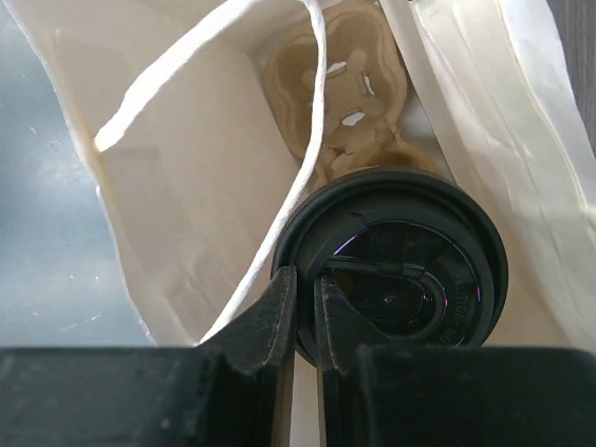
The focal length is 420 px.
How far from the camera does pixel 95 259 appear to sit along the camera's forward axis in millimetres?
448

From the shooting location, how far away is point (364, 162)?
0.863 feet

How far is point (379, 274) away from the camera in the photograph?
0.142 meters

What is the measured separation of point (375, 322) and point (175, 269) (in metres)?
0.078

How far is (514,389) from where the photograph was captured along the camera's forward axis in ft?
0.104

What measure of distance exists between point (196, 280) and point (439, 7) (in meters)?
0.130

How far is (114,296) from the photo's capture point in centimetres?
45.4

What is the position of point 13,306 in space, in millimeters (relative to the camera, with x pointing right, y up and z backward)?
(-328, -96, -483)

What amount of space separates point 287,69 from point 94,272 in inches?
12.45

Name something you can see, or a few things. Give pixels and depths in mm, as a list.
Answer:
- cardboard cup carrier [337,92]: 263 mm
- black lid [395,265]: 141 mm

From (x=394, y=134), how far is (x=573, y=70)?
0.182 m

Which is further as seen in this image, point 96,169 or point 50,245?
point 50,245

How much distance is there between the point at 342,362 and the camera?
0.221 ft

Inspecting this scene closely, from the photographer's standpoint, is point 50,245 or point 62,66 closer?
point 62,66

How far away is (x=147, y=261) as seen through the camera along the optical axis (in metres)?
0.148

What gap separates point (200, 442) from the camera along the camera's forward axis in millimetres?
40

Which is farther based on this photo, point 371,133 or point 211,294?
point 371,133

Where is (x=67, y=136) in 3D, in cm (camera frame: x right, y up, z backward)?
(-23.2, 8.7, -42.3)
